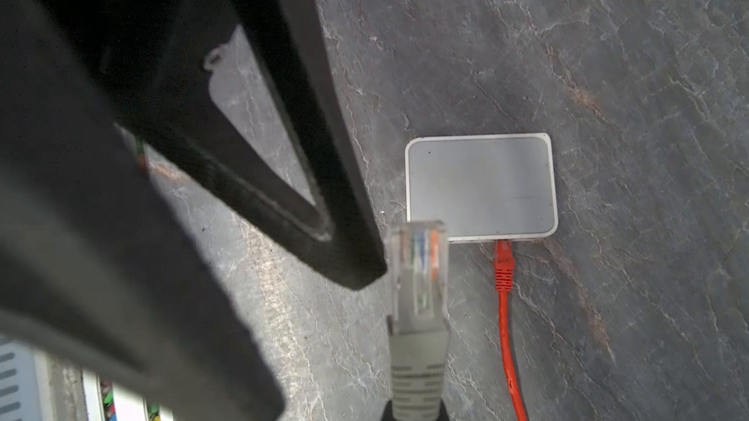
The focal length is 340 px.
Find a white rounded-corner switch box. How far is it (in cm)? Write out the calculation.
Location: (481, 185)
Edge pixels: (406, 190), (554, 185)
Size in the image = sqrt((554 - 406)**2 + (190 - 185)**2) = 148 px
True size ~ 10.2 cm
Depth = focal length * true size / size in the image = 340 * 10.2 / 148 = 23.4 cm
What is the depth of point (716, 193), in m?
0.257
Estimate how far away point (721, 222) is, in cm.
25.4
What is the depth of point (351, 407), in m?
0.237
